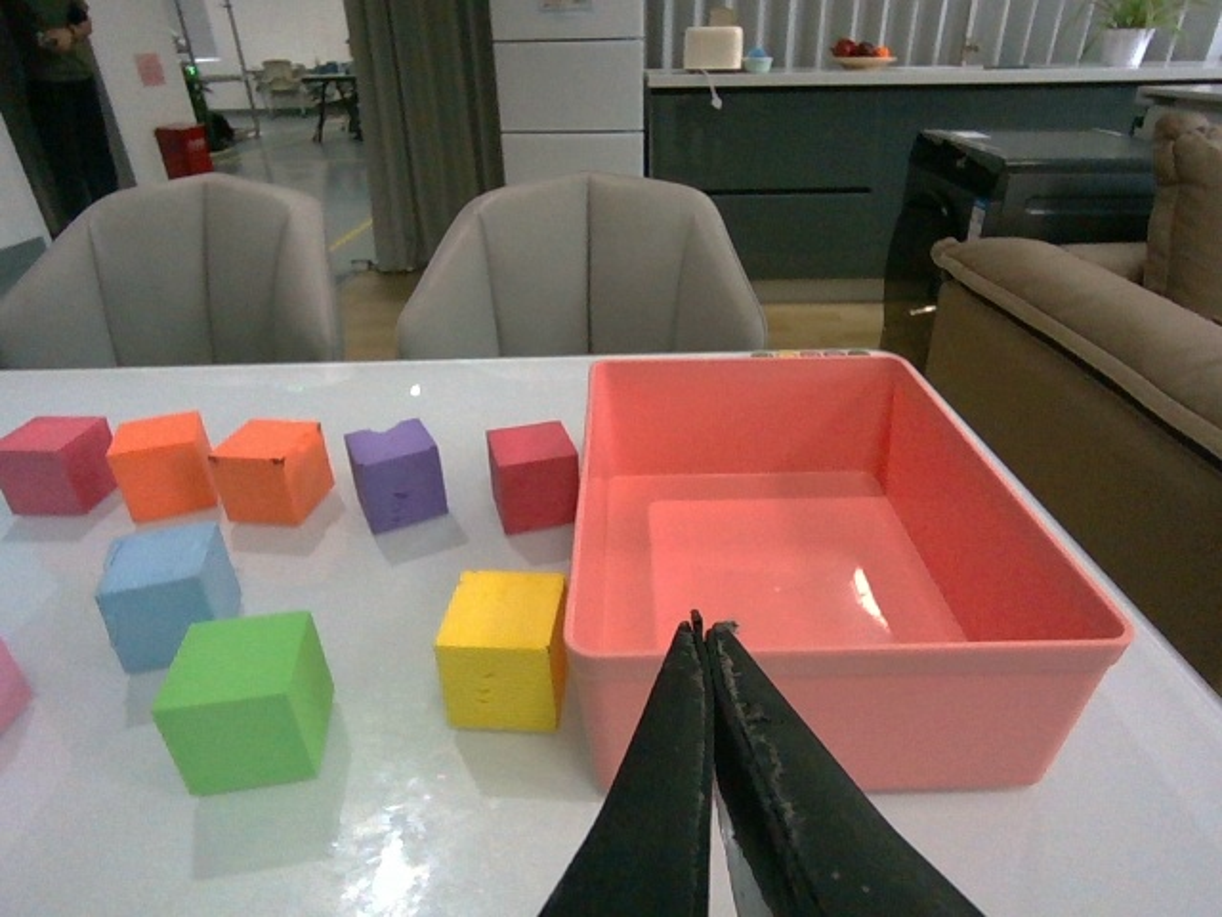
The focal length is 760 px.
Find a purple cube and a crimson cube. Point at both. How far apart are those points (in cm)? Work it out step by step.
Purple cube: at (396, 463), depth ≈ 55.3 cm
Crimson cube: at (531, 459), depth ≈ 54.6 cm
Gap across the image ≈ 9.9 cm
Depth gap = 55.3 − 54.6 = 0.7 cm
Straight-line distance = √(gap across the image² + depth gap²) = √(9.9² + 0.7²) = 9.9 cm
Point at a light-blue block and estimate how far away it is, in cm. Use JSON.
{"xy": [167, 581], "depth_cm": 42.8}
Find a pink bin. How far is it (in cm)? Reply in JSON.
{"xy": [808, 501], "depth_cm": 59.9}
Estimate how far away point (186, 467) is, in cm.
58.5
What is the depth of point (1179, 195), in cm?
142.1
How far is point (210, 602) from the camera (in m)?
0.446
